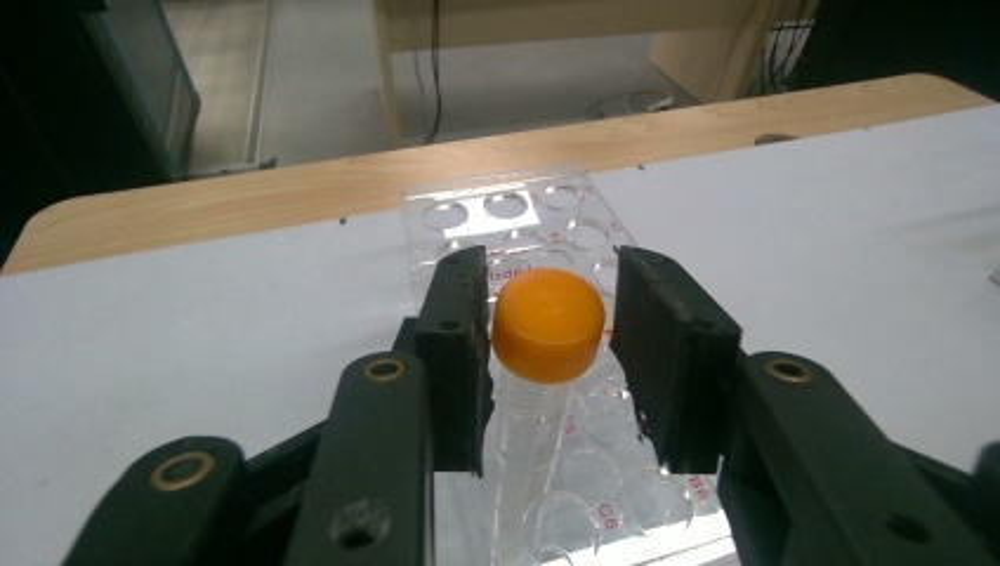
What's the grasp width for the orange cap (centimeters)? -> 1.8 cm
